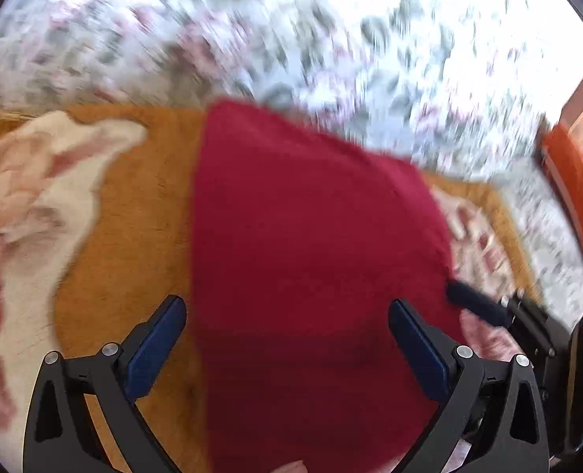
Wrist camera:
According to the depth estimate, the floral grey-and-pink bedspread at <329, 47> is 22cm from the camera.
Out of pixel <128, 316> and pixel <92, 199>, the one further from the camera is pixel <92, 199>.
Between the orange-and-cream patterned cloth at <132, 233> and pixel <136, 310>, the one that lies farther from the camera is the orange-and-cream patterned cloth at <132, 233>.
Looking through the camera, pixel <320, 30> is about 20cm away.
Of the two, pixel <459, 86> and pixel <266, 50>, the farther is pixel <459, 86>.
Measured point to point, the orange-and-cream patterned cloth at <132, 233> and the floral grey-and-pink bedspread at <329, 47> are 28cm apart.
